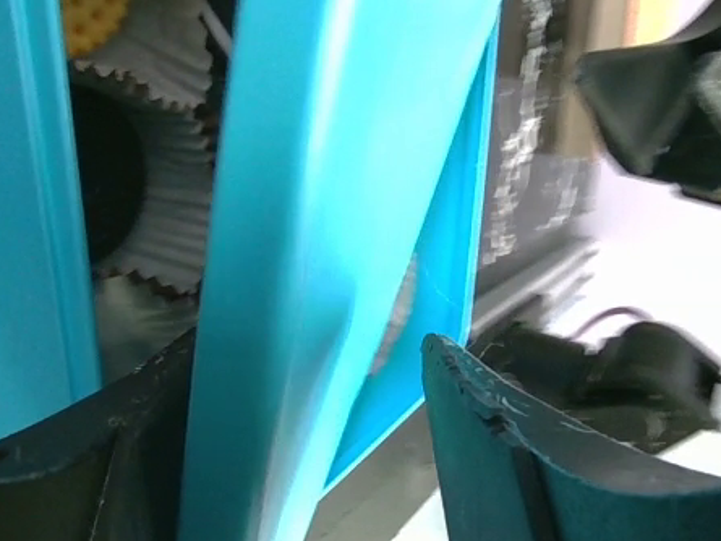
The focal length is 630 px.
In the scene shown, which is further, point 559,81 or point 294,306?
point 559,81

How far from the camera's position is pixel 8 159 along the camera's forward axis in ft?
0.34

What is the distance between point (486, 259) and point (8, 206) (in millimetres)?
384

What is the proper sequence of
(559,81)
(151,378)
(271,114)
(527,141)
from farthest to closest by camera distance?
(559,81) → (527,141) → (151,378) → (271,114)

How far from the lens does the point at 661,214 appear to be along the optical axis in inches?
28.13

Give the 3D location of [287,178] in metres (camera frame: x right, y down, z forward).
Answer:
(-0.009, -0.011, 0.076)

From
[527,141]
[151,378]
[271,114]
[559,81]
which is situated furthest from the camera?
[559,81]

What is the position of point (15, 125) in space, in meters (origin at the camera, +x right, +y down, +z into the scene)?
(-0.056, -0.023, 0.098)

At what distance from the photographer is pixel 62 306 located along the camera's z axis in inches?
4.27

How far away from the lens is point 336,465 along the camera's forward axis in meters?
0.22

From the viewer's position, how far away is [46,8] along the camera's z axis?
0.299 ft

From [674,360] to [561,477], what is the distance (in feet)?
1.40

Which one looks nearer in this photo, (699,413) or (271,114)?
(271,114)

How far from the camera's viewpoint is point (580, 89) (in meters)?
0.28

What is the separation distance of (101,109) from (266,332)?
0.329 feet

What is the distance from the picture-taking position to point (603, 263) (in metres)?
0.77

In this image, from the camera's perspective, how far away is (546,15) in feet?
1.50

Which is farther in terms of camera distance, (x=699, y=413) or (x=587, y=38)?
(x=587, y=38)

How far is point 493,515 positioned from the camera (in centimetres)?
9.2

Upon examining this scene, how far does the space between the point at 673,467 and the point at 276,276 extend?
0.05 metres

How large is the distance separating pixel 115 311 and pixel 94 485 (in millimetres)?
109

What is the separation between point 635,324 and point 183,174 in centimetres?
40.0

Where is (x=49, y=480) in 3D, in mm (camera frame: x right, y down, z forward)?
(-29, 20, 58)
